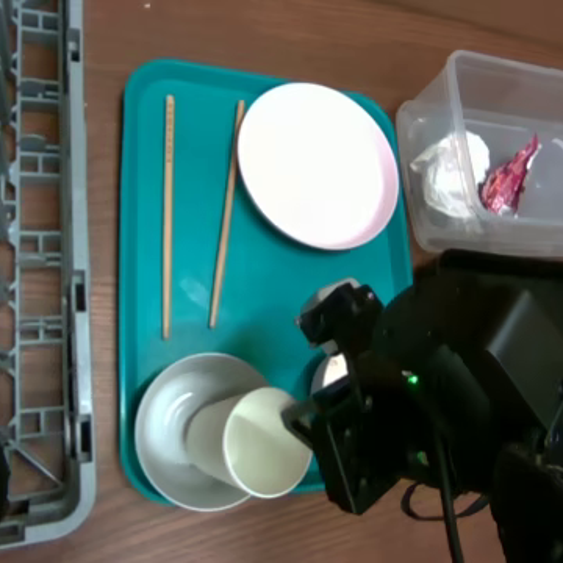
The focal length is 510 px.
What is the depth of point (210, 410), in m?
0.40
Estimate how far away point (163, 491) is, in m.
0.39
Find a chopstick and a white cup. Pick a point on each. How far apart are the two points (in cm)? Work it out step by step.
Chopstick: at (230, 182), depth ≈ 50.5 cm
White cup: at (241, 446), depth ≈ 36.0 cm
Difference in the image plane ≈ 21.6 cm
Depth difference = 50.5 - 36.0 = 14.5 cm
Straight-line distance = √(difference in the image plane² + depth difference²) = √(21.6² + 14.5²) = 26.0 cm
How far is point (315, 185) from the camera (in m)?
0.54
